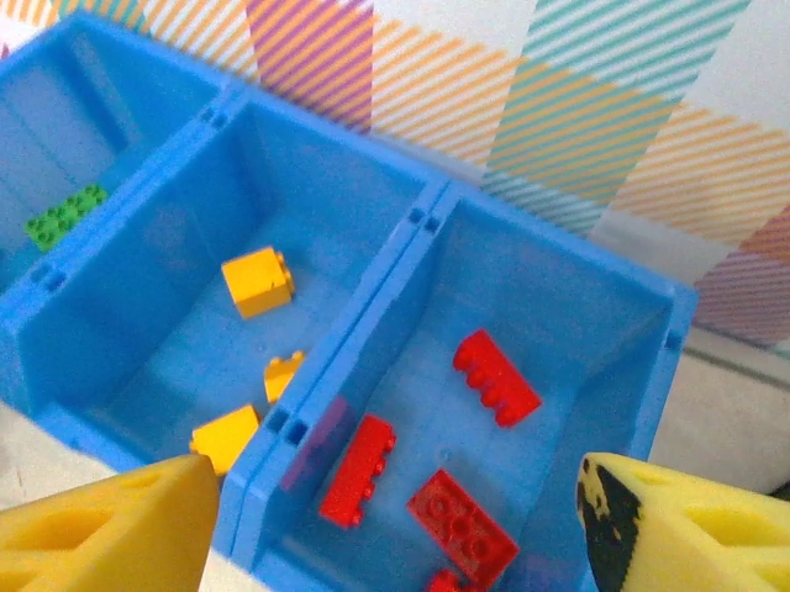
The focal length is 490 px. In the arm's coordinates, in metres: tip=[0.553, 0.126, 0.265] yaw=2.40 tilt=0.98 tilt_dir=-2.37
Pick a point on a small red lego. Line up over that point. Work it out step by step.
Small red lego: at (491, 375)
Where the gripper would land: (363, 543)
Gap right in the image ≈ 0.083 m
Gap up in the image ≈ 0.099 m
Image right, in the arm's axes = (cos(yaw), sin(yaw)) = (cos(2.40), sin(2.40)) = (-0.737, 0.675)
Image up, in the arm's axes = (-sin(yaw), cos(yaw)) = (-0.675, -0.737)
Move = gap right * image right + gap up * image up = 0.083 * (-0.737, 0.675) + 0.099 * (-0.675, -0.737) = (-0.128, -0.017) m
Goal = tip + move = (0.553, 0.126) + (-0.128, -0.017) = (0.425, 0.109) m
Distance to move = sqrt((-0.128)^2 + (-0.017)^2) = 0.129 m
Lined up before moving (within 0.02 m)? 0.129 >= 0.02, so no
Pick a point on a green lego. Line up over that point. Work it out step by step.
Green lego: at (51, 227)
Where the gripper would land: (363, 543)
Gap right in the image ≈ -0.244 m
Gap up in the image ≈ 0.215 m
Image right, in the arm's axes = (cos(yaw), sin(yaw)) = (cos(2.40), sin(2.40)) = (-0.737, 0.675)
Image up, in the arm's axes = (-sin(yaw), cos(yaw)) = (-0.675, -0.737)
Move = gap right * image right + gap up * image up = -0.244 * (-0.737, 0.675) + 0.215 * (-0.675, -0.737) = (0.035, -0.323) m
Goal = tip + move = (0.553, 0.126) + (0.035, -0.323) = (0.588, -0.197) m
Distance to move = sqrt(0.035^2 + (-0.323)^2) = 0.325 m
Lined up before moving (within 0.02 m)? 0.325 >= 0.02, so no
